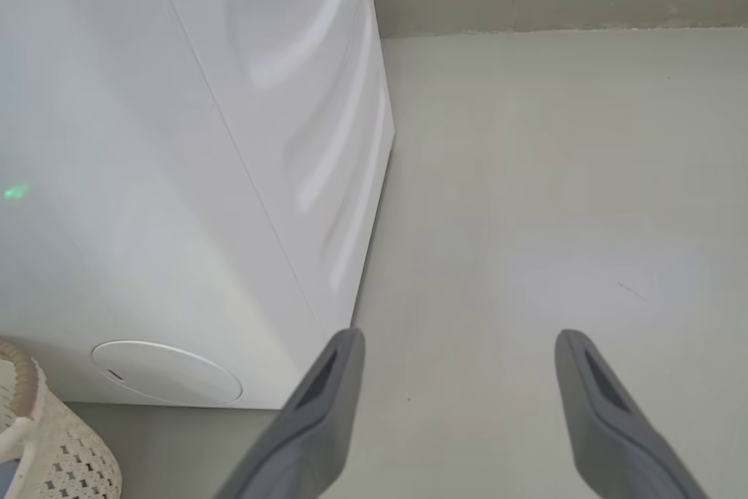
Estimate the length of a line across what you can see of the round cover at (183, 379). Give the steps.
Physical size ≈ 10.5 cm
Edges: (91, 354), (239, 395)
Apparent size = √((239 - 91)² + (395 - 354)²) = 154 px
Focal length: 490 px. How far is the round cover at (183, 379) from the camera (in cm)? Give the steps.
Depth = focal length · physical size / apparent size = 490 · 10.5 / 154 = 33.4 cm
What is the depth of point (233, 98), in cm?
23.9
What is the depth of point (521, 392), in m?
0.41
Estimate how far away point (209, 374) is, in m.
0.35
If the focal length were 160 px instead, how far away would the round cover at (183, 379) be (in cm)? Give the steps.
Depth = focal length · physical size / apparent size = 160 · 10.5 / 154 = 10.9 cm
